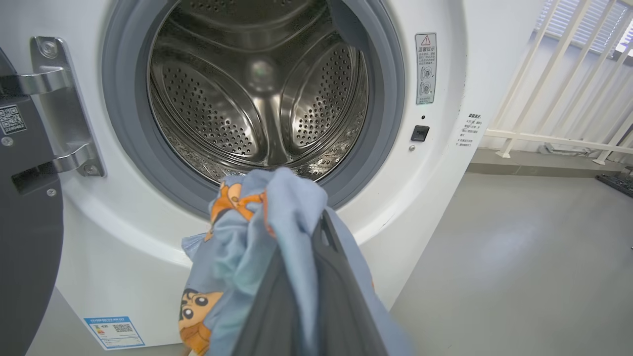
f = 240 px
Distance (the surface at (557,47), the surface at (492,194)): 81.1 cm
the surface at (482,47) depth (from camera): 26.3 cm
the surface at (492,194) camera distance: 112.7 cm
lens-to-surface at (583,172) distance: 141.8 cm
distance camera to the surface at (582,48): 116.9 cm
